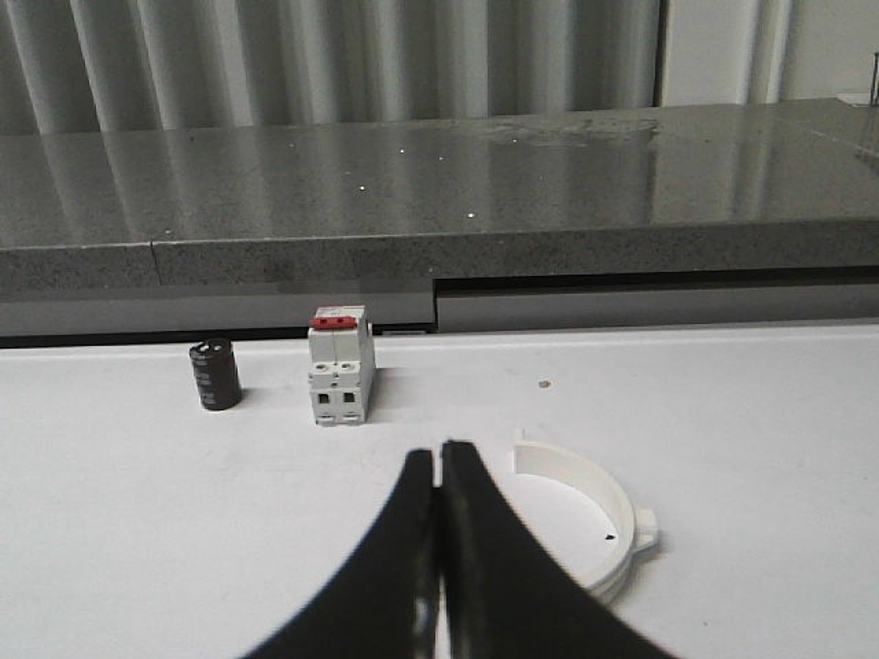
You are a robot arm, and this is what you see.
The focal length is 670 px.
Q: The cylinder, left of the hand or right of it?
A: To reach the cylinder, the hand has to go left.
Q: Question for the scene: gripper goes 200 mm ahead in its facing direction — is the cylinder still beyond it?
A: Yep
